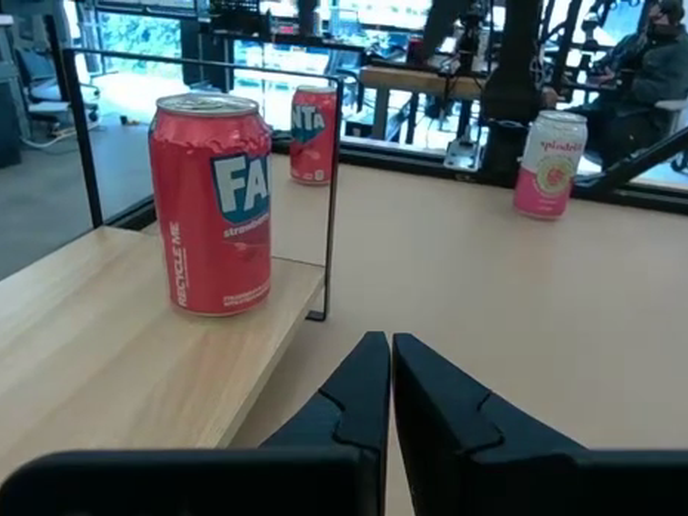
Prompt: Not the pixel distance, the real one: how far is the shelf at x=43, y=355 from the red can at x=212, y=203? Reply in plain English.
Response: Looks like 120 millimeters.

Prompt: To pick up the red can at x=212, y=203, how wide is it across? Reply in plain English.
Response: 63 millimeters, roughly.

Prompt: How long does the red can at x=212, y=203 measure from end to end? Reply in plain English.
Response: Maybe 128 millimeters.

